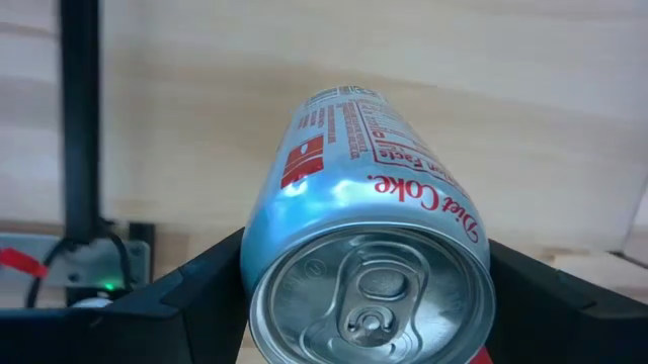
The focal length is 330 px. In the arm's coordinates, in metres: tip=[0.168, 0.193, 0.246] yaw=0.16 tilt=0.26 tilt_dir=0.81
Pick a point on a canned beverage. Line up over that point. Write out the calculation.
Canned beverage: at (368, 282)
Spot straight below the gripper: (357, 242)
Offset right in the picture ≈ -0.008 m (measured parallel to the ground, though from here the point appears right of the landing spot)
Offset up in the picture ≈ 0.003 m
Picture right, in the arm's axes = (cos(yaw), sin(yaw)) = (cos(0.16), sin(0.16)) = (0.987, 0.159)
Picture up, in the arm's axes = (-sin(yaw), cos(yaw)) = (-0.159, 0.987)
Move = offset right × picture right + offset up × picture up = -0.008 × (0.987, 0.159) + 0.003 × (-0.159, 0.987) = (-0.008, 0.002) m
Target = tip + move = (0.168, 0.193) + (-0.008, 0.002) = (0.160, 0.195) m
Length of the move = √((-0.008)² + 0.002²) = 0.008 m
Lined up already (within 0.02 m)? 0.008 < 0.02, so yes
